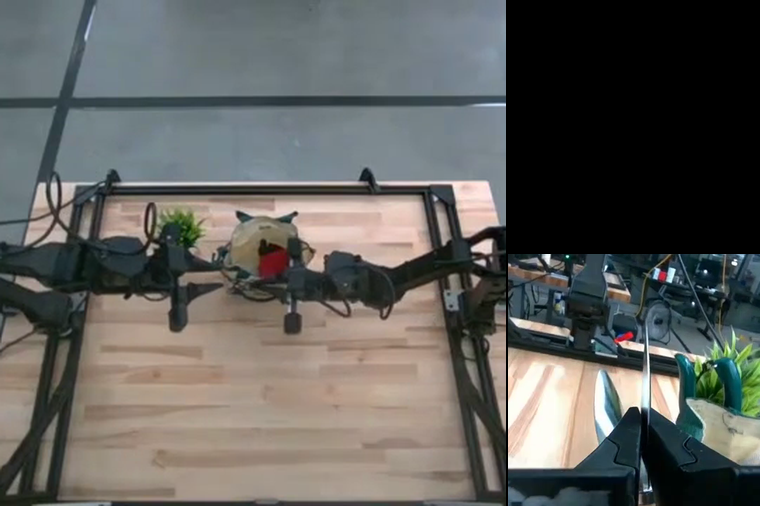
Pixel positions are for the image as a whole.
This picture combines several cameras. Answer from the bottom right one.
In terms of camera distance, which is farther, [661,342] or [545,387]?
[661,342]

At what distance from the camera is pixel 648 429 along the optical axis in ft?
0.294

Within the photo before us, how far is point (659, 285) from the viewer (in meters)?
3.472

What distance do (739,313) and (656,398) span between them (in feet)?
15.876

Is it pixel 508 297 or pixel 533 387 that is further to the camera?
pixel 508 297

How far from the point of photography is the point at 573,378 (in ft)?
1.438

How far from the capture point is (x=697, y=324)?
183.43 inches

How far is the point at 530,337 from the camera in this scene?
18.88 inches

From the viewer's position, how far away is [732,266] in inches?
168.13

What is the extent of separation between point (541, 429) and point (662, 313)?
3.138 meters

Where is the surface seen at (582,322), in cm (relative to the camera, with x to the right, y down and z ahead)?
(-10.8, -12.0, 49.0)

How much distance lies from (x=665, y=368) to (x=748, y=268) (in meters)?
4.658

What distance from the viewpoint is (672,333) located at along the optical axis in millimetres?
3866

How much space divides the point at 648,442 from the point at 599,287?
1.411 feet

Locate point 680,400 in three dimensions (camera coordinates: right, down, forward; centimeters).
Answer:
(3.6, 1.6, 18.7)

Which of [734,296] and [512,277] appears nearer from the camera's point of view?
[512,277]

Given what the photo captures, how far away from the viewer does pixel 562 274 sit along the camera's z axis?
1.356 meters
